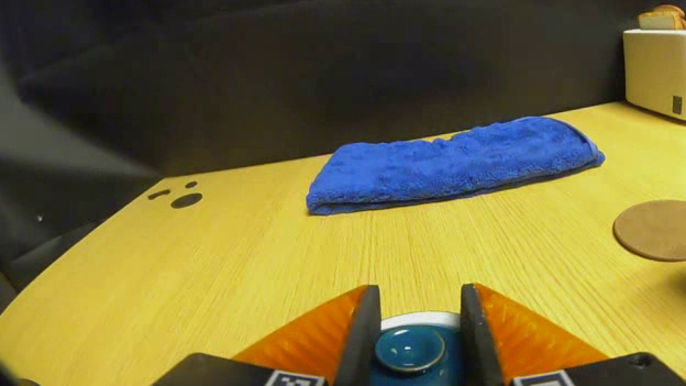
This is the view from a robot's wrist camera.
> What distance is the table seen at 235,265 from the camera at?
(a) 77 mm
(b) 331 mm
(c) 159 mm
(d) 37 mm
(b)
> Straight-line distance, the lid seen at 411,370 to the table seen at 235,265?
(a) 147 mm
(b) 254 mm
(b)
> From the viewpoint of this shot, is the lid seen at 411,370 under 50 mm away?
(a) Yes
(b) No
(b)
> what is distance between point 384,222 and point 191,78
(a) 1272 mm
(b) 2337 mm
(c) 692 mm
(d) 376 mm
(d)
